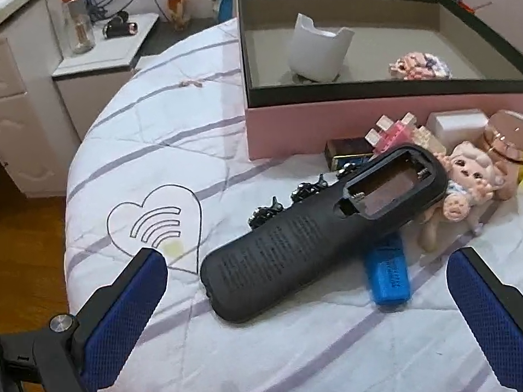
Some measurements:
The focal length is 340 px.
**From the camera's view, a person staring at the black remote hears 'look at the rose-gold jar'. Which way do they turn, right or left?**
right

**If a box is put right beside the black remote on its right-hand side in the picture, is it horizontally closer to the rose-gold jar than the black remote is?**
yes

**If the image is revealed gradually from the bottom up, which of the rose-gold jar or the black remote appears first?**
the black remote

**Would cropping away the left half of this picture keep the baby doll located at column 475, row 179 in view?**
yes

